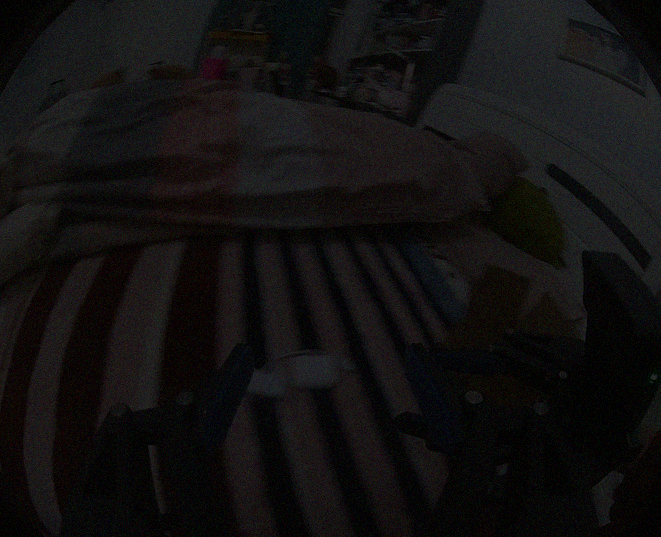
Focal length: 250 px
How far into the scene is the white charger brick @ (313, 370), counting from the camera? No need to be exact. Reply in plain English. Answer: In camera coordinates, the white charger brick @ (313, 370) has a depth of 28 cm.
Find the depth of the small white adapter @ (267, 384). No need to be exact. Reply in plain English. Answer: The range from the camera to the small white adapter @ (267, 384) is 26 cm.
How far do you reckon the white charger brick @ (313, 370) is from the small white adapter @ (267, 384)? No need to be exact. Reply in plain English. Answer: Measured in 3D, the distance from the white charger brick @ (313, 370) to the small white adapter @ (267, 384) is 6 cm.
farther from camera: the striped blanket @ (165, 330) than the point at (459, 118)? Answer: No
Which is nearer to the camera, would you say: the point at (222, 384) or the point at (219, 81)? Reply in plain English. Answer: Between the point at (222, 384) and the point at (219, 81), the one that comes first in depth is the point at (222, 384).
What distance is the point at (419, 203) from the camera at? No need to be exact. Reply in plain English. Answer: The point at (419, 203) sits 55 cm from the camera.
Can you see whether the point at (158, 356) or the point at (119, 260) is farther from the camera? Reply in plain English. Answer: Of the point at (158, 356) and the point at (119, 260), the camera is farther from the point at (119, 260).
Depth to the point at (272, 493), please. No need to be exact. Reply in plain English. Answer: The depth of the point at (272, 493) is 18 cm.
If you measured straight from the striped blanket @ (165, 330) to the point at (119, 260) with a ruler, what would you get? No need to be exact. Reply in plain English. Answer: The straight-line distance between the striped blanket @ (165, 330) and the point at (119, 260) is 18 cm.
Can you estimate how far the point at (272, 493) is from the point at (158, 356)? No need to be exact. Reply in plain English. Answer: Measured point to point, the point at (158, 356) and the point at (272, 493) are 20 cm apart.
